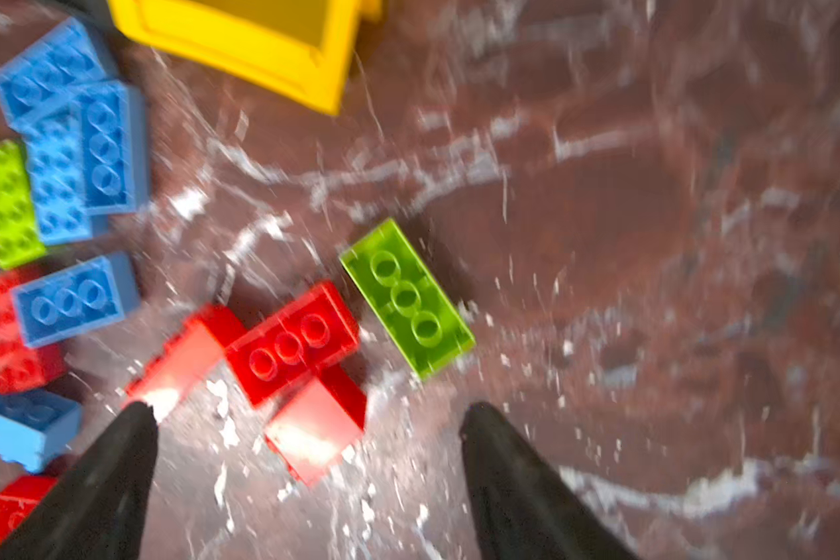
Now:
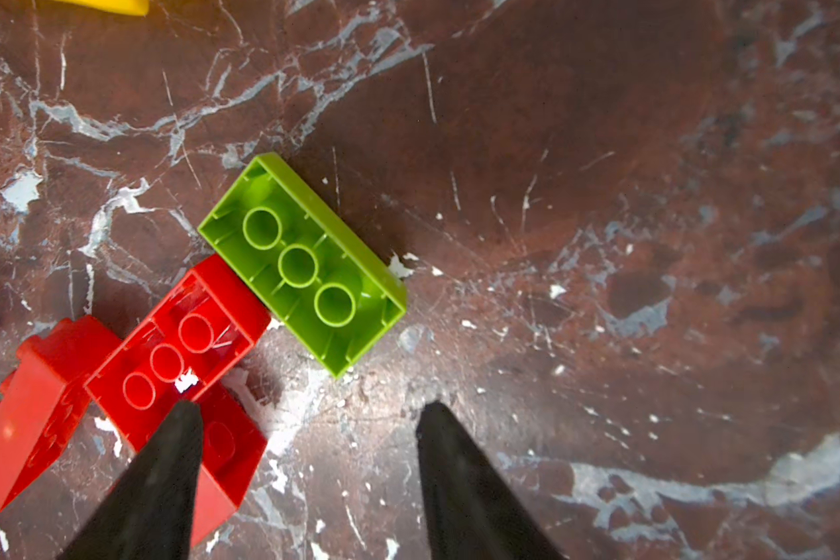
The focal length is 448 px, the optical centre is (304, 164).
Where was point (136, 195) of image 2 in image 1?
[278, 223]
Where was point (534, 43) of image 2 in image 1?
[577, 184]
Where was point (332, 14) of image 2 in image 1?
[447, 134]
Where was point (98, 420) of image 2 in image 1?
[210, 384]
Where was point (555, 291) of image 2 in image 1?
[566, 347]
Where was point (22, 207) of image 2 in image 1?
[185, 214]
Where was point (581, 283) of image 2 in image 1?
[584, 345]
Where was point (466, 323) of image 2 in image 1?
[503, 358]
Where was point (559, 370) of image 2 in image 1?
[561, 401]
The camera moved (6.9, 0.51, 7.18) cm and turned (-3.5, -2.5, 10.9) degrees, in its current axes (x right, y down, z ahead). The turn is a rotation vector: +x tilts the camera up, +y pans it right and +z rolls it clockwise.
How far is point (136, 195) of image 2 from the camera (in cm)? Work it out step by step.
In image 1: (278, 223)
Lens distortion: small
Without the rotation = (278, 223) rotated by (3.5, 2.5, -10.9) degrees = (307, 197)
Disparity in x = 307 - 136 = 171 px
Pixels from centre = 307 - 304 = 3 px
Depth = (focal length · move right - pixels from centre · move ahead) / disparity = (448 · 6.9 - 3 · 7.18) / 171 = (3091.2 - 21.54) / 171 = 3069.66 / 171 = 18.0 cm
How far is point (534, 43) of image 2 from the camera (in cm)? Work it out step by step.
In image 1: (577, 184)
Lens distortion: small
Without the rotation = (577, 184) rotated by (3.5, 2.5, -10.9) degrees = (601, 101)
Disparity in x = 601 - 534 = 67 px
Pixels from centre = 601 - 304 = 297 px
Depth = (focal length · move right - pixels from centre · move ahead) / disparity = (448 · 6.9 - 297 · 7.18) / 67 = (3091.2 - 2132.46) / 67 = 958.74 / 67 = 14.3 cm
